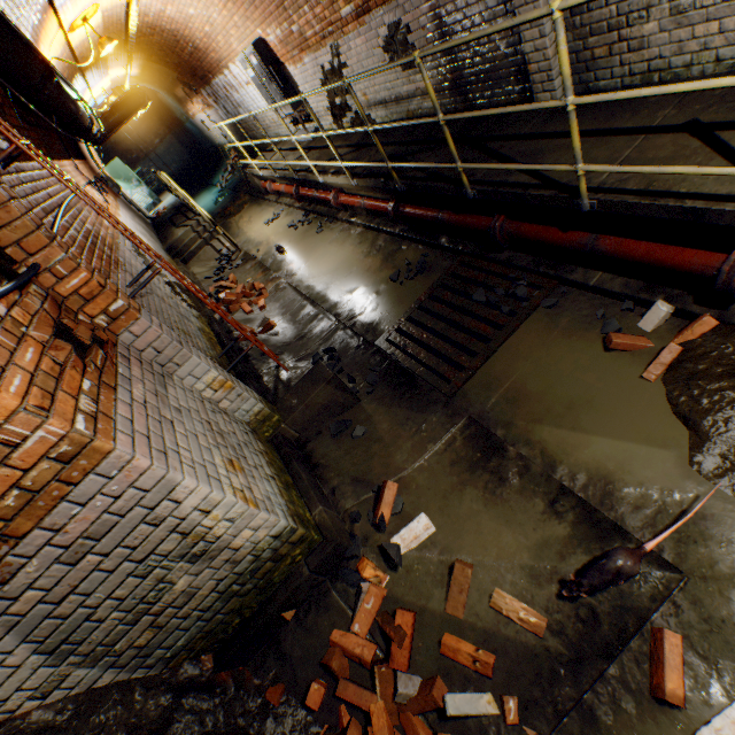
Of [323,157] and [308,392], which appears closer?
[308,392]

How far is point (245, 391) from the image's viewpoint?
3320 millimetres

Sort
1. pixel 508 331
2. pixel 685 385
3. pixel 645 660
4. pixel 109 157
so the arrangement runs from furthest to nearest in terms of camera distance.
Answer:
pixel 109 157 > pixel 508 331 > pixel 685 385 > pixel 645 660

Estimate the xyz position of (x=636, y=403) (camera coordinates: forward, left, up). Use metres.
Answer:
(2.73, -2.00, -0.27)

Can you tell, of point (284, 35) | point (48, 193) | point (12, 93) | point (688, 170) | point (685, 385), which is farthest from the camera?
point (284, 35)

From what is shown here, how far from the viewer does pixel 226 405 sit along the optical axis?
10.6 feet

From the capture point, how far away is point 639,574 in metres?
2.10

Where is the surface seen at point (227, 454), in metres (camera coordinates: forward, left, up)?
(2.51, 0.95, -0.59)

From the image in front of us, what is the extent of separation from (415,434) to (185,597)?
82.3 inches

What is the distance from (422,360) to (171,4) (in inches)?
366

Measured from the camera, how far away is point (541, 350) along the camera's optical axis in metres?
3.40

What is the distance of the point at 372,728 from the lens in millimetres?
2195

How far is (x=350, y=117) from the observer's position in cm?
703

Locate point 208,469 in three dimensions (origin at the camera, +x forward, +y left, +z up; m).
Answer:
(2.12, 0.92, -0.59)

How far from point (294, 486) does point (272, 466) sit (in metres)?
0.25

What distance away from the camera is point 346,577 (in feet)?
8.47

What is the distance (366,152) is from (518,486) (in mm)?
5582

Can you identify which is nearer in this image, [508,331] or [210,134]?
[508,331]

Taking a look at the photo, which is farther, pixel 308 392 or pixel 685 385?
pixel 308 392

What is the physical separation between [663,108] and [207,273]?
28.4 ft

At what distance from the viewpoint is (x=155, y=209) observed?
52.4ft

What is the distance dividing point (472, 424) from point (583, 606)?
143 centimetres

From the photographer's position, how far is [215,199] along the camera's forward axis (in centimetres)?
1554
